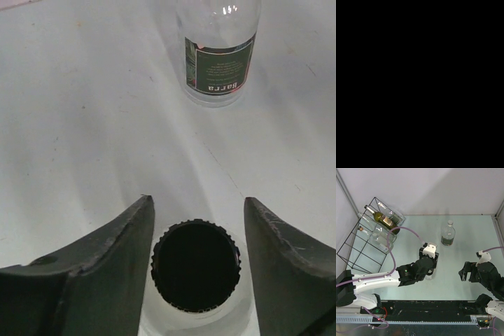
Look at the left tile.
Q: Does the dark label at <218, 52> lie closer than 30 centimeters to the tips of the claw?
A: Yes
